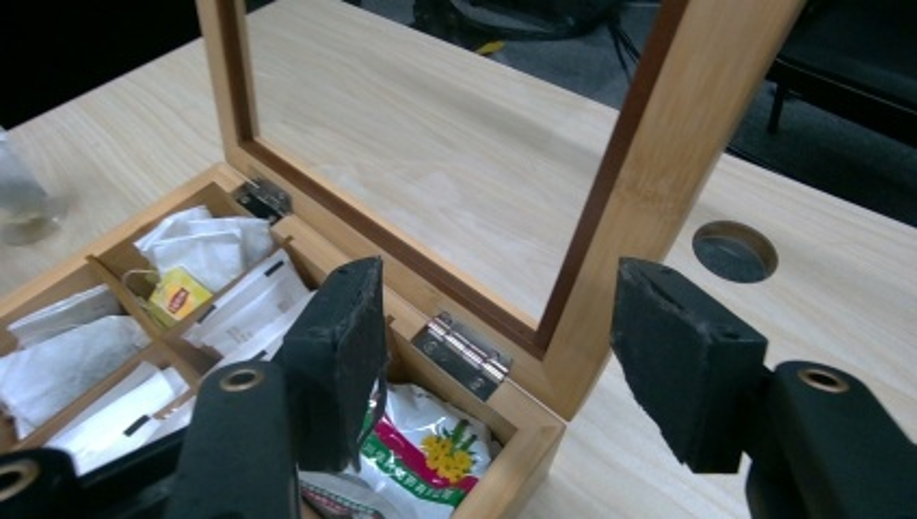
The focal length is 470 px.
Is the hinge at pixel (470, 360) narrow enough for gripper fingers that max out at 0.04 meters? Yes.
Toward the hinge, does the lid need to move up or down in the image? Down.
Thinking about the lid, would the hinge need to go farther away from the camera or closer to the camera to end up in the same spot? Farther.
